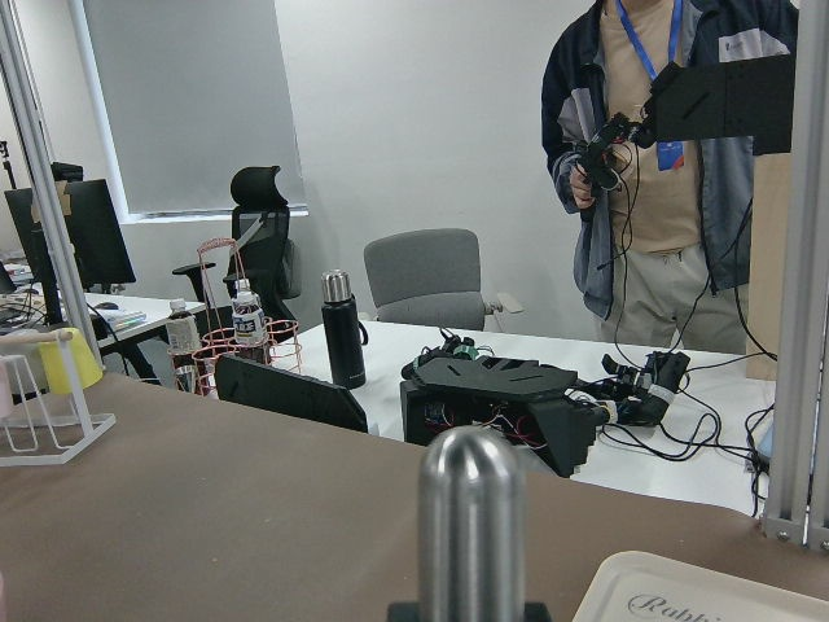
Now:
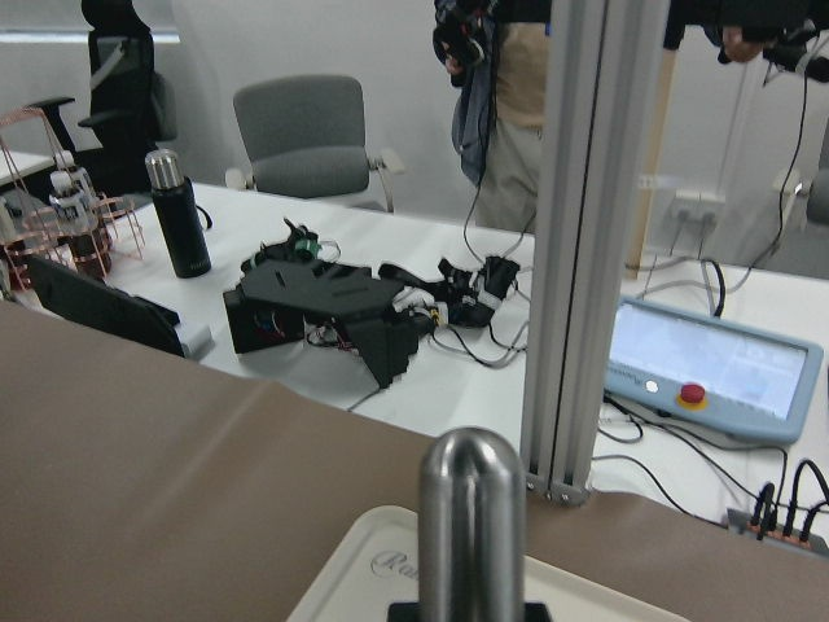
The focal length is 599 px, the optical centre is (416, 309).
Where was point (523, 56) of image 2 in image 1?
[642, 189]
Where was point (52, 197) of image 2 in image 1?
[235, 313]
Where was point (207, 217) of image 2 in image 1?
[365, 333]
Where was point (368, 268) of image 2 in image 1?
[535, 361]
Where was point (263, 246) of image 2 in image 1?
[427, 350]
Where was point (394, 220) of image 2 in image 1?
[535, 338]
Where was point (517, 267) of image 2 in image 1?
[687, 360]
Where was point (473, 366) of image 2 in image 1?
[653, 459]
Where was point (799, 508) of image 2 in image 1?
out of view
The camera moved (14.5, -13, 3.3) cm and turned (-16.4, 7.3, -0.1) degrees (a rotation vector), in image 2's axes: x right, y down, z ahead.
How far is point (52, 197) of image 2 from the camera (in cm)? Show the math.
Match in image 1: (235, 313)
Lens distortion: small
Without the rotation = (235, 313) rotated by (16.4, -7.3, 0.1) degrees = (138, 132)
Disparity in x = 138 - 52 = 86 px
Pixels from centre = 138 - 416 = -278 px
Depth = (focal length · move right - pixels from centre · move ahead) / disparity = (599 · 14.5 - (-278) · 3.3) / 86 = (8685.5 - (-917.4)) / 86 = 9602.9 / 86 = 111.7 cm
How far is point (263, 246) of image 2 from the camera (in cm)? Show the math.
Match in image 1: (427, 350)
Lens distortion: small
Without the rotation = (427, 350) rotated by (16.4, -7.3, 0.1) degrees = (349, 176)
Disparity in x = 349 - 263 = 86 px
Pixels from centre = 349 - 416 = -67 px
Depth = (focal length · move right - pixels from centre · move ahead) / disparity = (599 · 14.5 - (-67) · 3.3) / 86 = (8685.5 - (-221.1)) / 86 = 8906.6 / 86 = 103.6 cm
